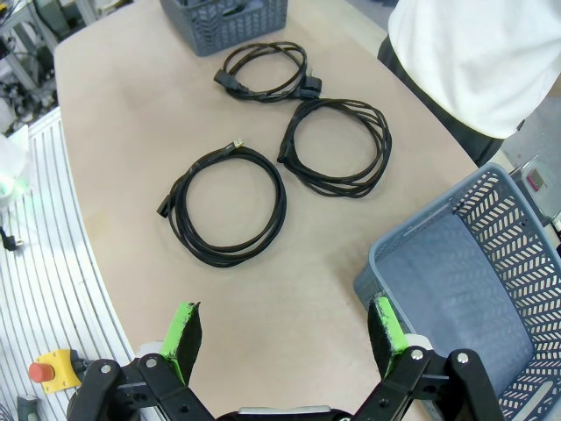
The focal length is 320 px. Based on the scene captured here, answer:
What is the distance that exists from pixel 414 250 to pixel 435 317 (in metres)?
0.10

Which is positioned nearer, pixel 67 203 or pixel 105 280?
pixel 105 280

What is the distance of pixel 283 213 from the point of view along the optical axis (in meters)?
0.42

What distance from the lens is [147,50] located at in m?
0.57

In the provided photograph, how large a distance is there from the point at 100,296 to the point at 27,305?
0.21 meters

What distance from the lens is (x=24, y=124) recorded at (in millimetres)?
1417

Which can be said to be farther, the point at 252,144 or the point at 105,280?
the point at 252,144

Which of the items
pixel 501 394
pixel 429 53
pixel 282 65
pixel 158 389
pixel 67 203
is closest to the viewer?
pixel 158 389

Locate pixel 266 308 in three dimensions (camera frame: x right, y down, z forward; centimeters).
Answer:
(-1.9, 11.5, 38.9)

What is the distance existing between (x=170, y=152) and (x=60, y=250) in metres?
0.35

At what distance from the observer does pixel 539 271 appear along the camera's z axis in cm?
31.4

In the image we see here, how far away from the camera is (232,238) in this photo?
1.384 ft

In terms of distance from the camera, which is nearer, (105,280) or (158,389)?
(158,389)

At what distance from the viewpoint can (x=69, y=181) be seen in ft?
1.99

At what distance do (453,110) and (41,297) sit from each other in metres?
0.87

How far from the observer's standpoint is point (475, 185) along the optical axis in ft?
1.17

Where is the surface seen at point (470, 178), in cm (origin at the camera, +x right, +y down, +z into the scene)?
(21.5, -4.4, 31.5)

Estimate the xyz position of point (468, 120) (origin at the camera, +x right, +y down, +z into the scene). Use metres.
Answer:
(0.323, -0.166, 0.464)

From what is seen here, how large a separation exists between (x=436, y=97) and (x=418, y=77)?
47 millimetres

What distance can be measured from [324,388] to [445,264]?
236 mm

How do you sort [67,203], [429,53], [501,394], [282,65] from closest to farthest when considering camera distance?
[501,394] → [429,53] → [282,65] → [67,203]

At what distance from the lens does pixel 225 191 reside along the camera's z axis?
17.57 inches

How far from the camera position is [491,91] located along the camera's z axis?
40.2cm
